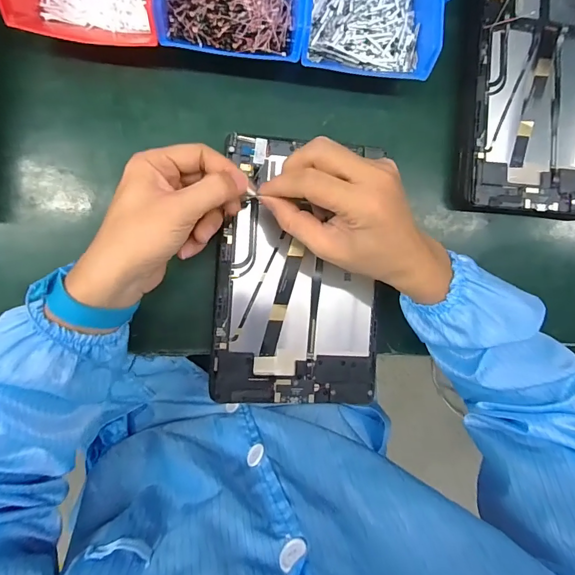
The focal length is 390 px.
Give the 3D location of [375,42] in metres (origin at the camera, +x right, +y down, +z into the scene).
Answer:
(0.085, -0.235, 0.353)

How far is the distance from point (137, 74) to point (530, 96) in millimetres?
385

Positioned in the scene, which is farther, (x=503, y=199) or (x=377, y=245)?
(x=503, y=199)

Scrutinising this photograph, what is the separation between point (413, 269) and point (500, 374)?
12.5 cm

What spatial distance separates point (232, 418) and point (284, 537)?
0.154 metres

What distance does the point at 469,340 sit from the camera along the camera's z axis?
0.311m

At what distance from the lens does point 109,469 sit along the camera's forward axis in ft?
1.422

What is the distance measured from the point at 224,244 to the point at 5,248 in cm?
19.2

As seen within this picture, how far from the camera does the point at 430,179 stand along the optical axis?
15.57 inches

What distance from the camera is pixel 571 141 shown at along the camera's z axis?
38.2 cm

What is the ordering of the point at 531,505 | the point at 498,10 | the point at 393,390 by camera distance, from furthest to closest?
the point at 393,390
the point at 498,10
the point at 531,505

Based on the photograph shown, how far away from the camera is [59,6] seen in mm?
331

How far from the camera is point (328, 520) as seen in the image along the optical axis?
303mm

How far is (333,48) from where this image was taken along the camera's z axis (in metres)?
0.358

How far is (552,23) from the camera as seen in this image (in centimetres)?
36.9

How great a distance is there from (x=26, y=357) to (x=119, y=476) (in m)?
0.215

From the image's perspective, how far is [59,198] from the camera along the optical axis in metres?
0.355

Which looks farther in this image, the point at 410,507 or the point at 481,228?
the point at 481,228

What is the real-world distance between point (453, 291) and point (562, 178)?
0.201m

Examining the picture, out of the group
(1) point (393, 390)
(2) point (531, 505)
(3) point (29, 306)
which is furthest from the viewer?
(1) point (393, 390)

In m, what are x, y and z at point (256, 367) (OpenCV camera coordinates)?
(-0.028, 0.071, 0.366)

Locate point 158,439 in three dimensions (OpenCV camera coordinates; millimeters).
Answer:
(-129, 151, 414)

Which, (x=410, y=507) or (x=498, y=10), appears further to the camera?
(x=498, y=10)
